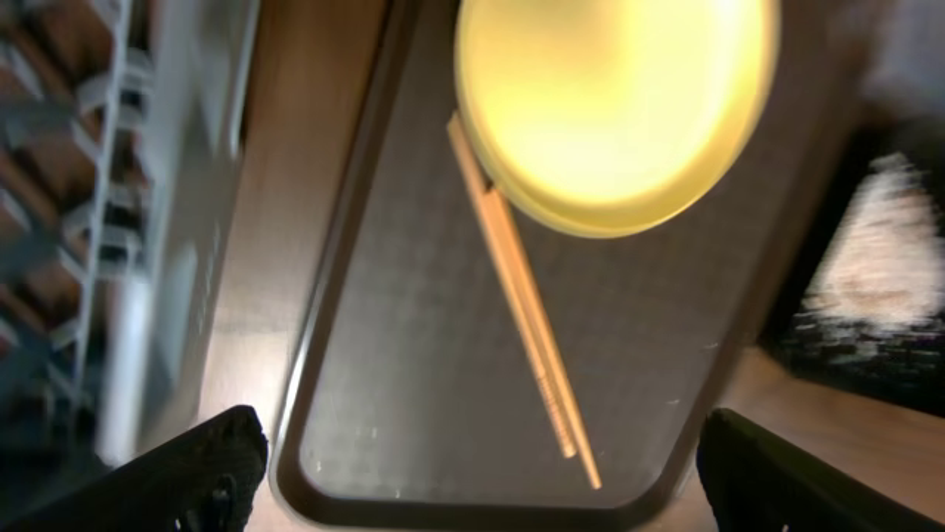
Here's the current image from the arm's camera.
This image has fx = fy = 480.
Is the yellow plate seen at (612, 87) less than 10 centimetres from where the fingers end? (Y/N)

N

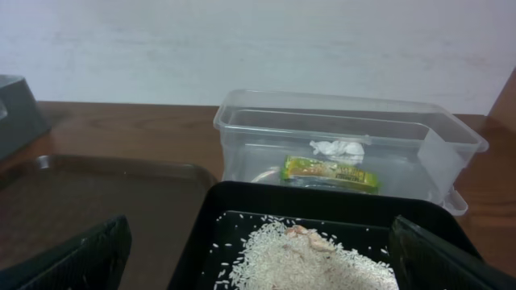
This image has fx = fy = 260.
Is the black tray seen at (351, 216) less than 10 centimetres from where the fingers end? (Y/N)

N

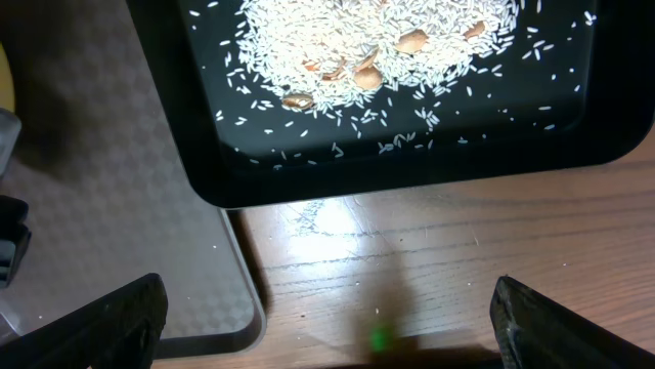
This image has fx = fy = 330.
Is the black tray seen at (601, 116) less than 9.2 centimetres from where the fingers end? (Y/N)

N

